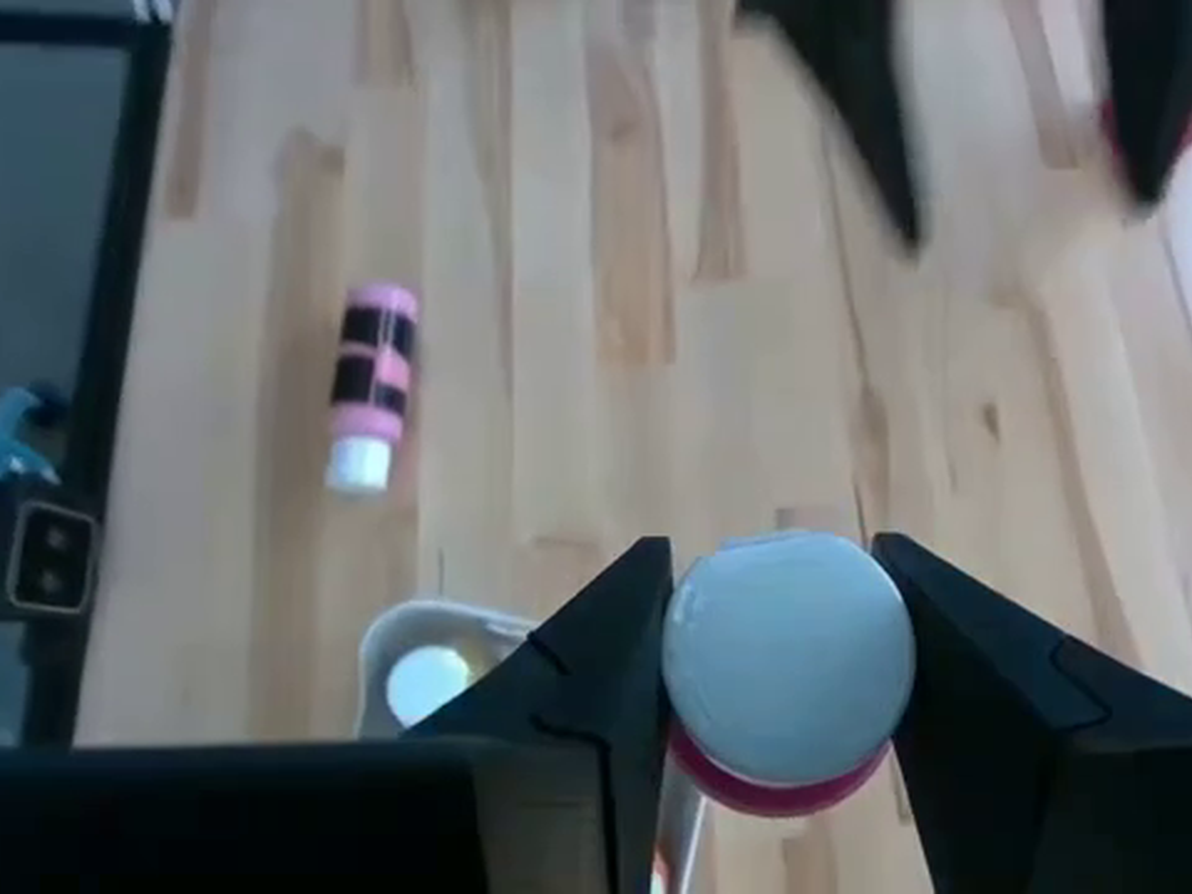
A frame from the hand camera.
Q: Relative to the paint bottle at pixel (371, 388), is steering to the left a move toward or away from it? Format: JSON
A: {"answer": "toward"}
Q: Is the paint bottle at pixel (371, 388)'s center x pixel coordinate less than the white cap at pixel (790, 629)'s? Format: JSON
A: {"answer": "yes"}
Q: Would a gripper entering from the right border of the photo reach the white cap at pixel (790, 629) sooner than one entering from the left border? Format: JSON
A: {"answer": "yes"}
